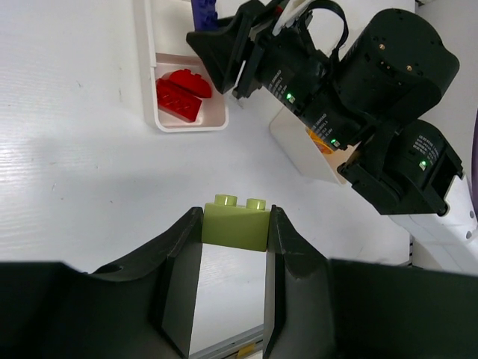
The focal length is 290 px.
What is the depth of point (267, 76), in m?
0.273
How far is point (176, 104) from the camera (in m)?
0.384
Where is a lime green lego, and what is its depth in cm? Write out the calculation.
Location: (234, 226)
Opposite edges: (232, 247), (238, 206)
Apparent span = √((238 − 232)² + (247 − 206)²) = 41 px
Physical span ≈ 1.9 cm
Distance = focal length × physical span ÷ apparent span = 290 × 1.9 ÷ 41 = 13.4 cm
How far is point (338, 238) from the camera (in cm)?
62.1
